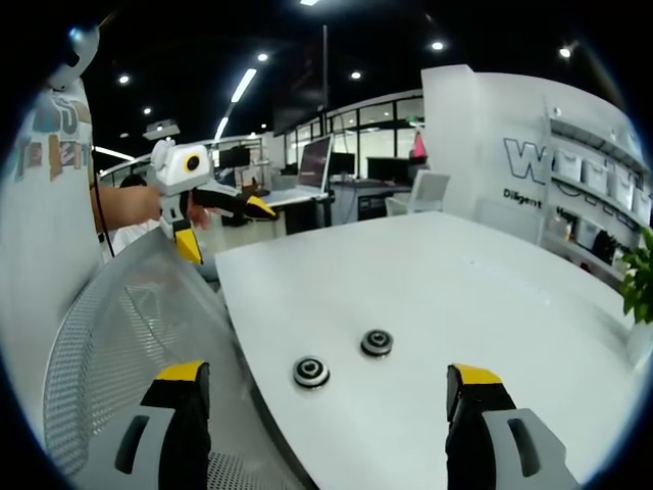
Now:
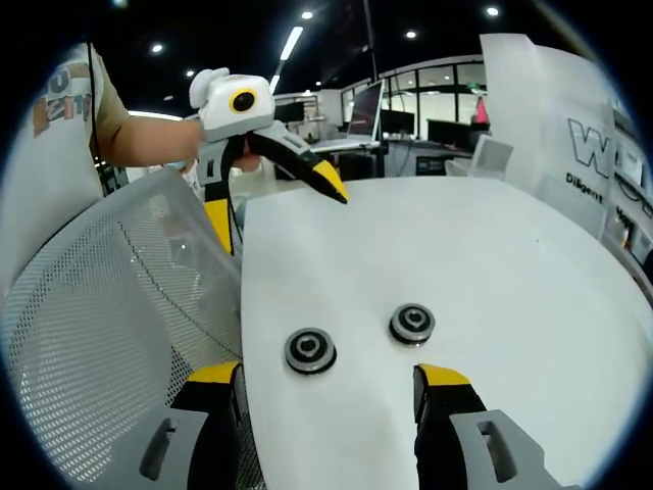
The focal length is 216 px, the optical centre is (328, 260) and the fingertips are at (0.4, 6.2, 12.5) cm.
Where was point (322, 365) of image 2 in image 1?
[322, 380]
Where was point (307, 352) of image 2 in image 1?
[310, 372]
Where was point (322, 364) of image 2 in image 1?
[322, 379]
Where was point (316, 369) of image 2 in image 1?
[318, 382]
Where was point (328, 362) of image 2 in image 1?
[325, 377]
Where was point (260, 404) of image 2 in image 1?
[283, 418]
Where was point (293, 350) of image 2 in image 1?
[299, 371]
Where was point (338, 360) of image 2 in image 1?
[332, 375]
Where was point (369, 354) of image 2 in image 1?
[352, 368]
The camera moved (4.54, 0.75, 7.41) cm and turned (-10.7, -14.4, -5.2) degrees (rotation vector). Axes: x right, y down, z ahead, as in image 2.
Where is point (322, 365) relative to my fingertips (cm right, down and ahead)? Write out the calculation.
In image 1: (322, 380)
Lens distortion: significant, but it mostly cancels in the depth
With the camera's turn undone = (322, 380) rotated by (10.7, 14.4, 5.2) degrees = (367, 335)
Disparity in x = 367 − 322 = 45 px
Pixels from centre = 367 − 328 = 39 px
Depth = (focal length × move right − pixels from centre × move ahead) ÷ disparity = (216 × 4.54 − 39 × 7.41) ÷ 45 = (980.64 − 288.99) ÷ 45 = 691.65 ÷ 45 = 15.4 cm
Right of the camera ≈ -0.5 cm
Down from the camera ≈ 8.2 cm
From the fingertips = (right, down, depth) − fingertips = (-0.5, 8.2, 15.4) − (0.4, 6.2, 12.5) = (-0.9, 2.0, 2.9) cm
Would closing now pinch that exact spot? no
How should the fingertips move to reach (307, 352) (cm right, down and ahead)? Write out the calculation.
In image 1: (310, 372)
Lens distortion: small
With the camera's turn undone = (310, 372) rotated by (10.7, 14.4, 5.2) degrees = (356, 326)
Disparity in x = 356 − 307 = 49 px
Pixels from centre = 356 − 328 = 28 px
Depth = (focal length × move right − pixels from centre × move ahead) ÷ disparity = (216 × 4.54 − 28 × 7.41) ÷ 49 = (980.64 − 207.48) ÷ 49 = 773.16 ÷ 49 = 15.8 cm
Right of the camera ≈ -1.7 cm
Down from the camera ≈ 7.3 cm
From the fingertips = (right, down, depth) − fingertips = (-1.7, 7.3, 15.8) − (0.4, 6.2, 12.5) = (-2.1, 1.1, 3.3) cm
Would closing now pinch that exact spot? no
